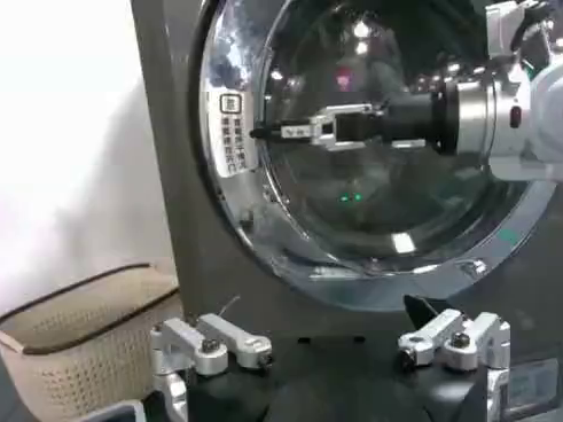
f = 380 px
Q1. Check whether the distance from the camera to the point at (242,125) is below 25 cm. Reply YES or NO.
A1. NO

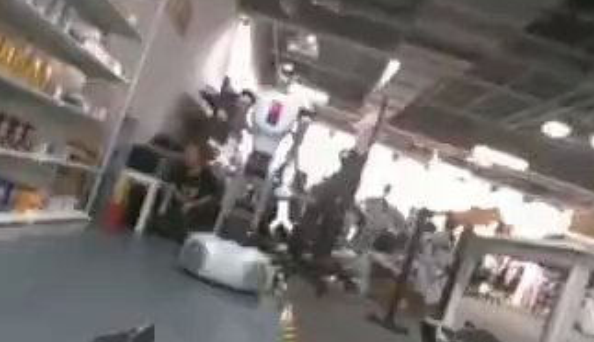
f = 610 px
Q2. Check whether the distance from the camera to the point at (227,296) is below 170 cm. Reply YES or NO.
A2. NO

